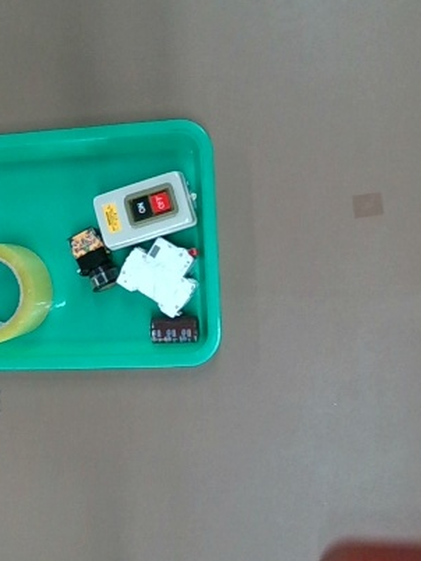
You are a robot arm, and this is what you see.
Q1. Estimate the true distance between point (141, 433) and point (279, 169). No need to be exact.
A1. 33 cm

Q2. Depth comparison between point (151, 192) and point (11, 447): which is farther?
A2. Point (11, 447)

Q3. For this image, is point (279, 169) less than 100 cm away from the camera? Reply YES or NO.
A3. YES

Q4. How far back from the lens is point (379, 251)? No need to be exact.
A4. 57 cm

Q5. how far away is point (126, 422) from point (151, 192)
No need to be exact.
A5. 26 cm

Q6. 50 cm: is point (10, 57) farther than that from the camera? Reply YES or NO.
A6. YES

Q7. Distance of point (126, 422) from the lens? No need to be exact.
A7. 62 cm

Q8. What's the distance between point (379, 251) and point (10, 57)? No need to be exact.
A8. 47 cm

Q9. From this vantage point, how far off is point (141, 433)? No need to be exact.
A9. 61 cm

